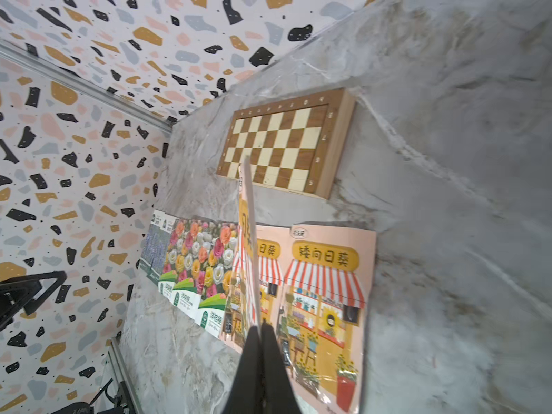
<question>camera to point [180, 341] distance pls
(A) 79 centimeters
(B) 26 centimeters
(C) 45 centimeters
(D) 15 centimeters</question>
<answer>C</answer>
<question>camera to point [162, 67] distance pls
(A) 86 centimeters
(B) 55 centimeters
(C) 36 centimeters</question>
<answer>B</answer>
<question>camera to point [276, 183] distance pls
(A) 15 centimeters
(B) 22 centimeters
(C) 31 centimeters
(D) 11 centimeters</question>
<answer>C</answer>
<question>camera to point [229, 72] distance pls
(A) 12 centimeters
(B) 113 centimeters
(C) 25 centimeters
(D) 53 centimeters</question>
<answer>D</answer>
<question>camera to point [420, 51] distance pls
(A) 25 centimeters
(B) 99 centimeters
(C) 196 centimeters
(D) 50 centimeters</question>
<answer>A</answer>
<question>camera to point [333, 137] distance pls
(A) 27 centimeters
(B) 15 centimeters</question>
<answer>A</answer>
